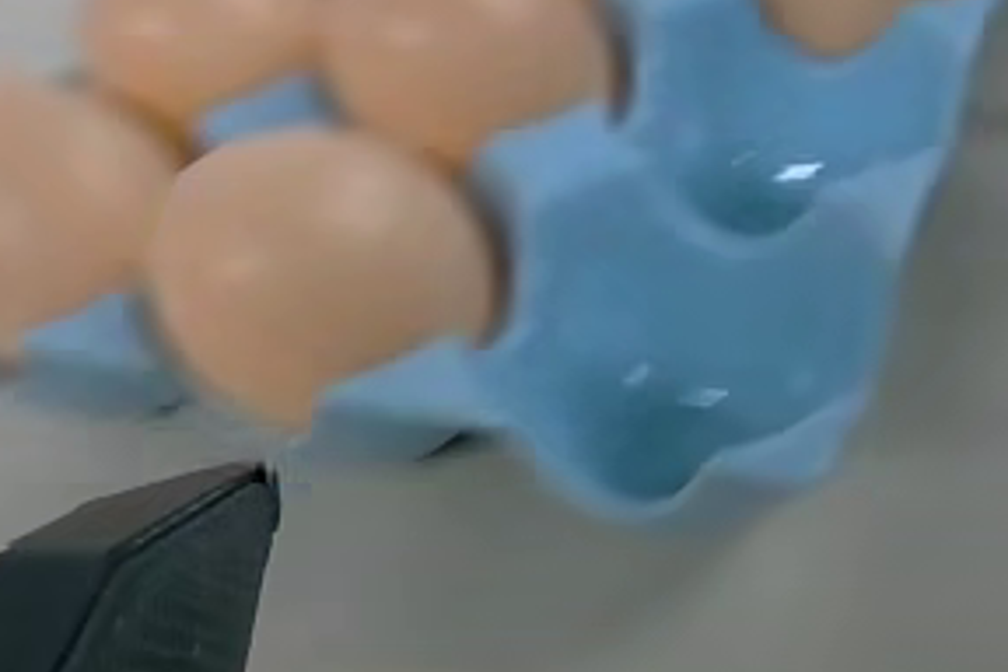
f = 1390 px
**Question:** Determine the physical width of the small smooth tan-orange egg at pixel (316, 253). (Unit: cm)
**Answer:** 4.0 cm

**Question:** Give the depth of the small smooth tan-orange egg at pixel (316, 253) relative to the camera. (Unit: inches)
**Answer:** 6.5 in

